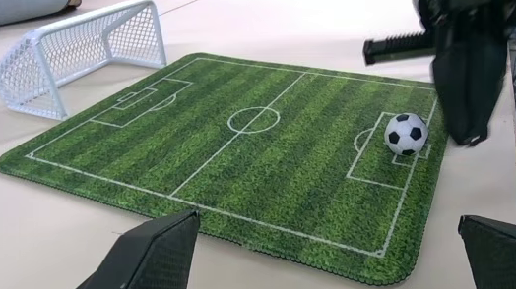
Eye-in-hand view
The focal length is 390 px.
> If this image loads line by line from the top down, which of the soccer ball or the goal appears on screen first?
The goal
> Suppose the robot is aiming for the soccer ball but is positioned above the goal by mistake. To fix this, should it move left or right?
Right
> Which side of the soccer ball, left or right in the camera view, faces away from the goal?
Right
